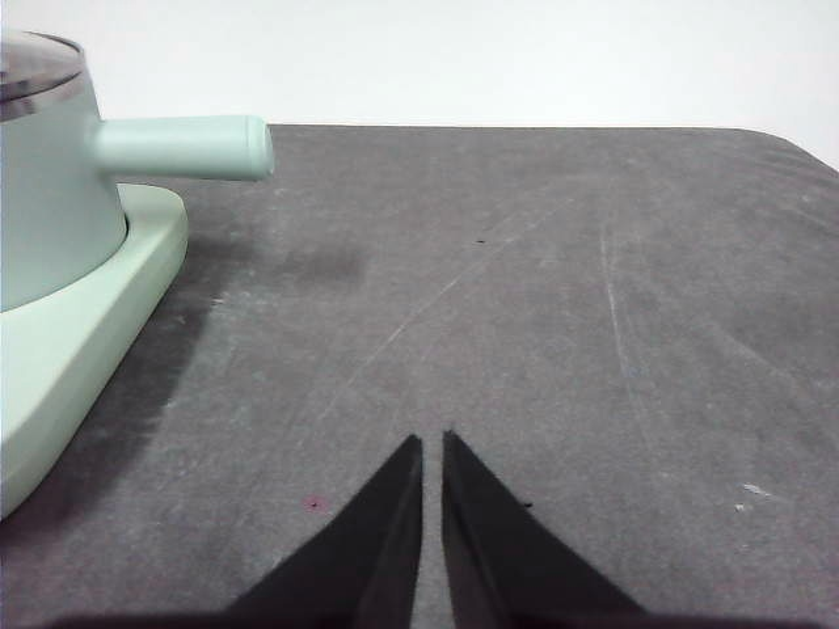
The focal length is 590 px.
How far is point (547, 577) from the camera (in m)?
0.072
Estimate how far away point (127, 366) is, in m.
0.317
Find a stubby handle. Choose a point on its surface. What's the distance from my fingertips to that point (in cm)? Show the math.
Where the fingertips would meet: pixel (435, 454), depth: about 12.3 cm
Stubby handle: pixel (214, 147), depth: about 28.4 cm
Forward = object depth - fingertip depth = 28.4 - 12.3 = 16.1 cm
Right of the fingertips: about -10.4 cm
Down from the fingertips: about -10.9 cm
Total distance = sqrt(forward^2 + right^2 + down^2) = sqrt(16.1^2 + (-10.4)^2 + (-10.9)^2) = 22.0 cm
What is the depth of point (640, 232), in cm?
47.3
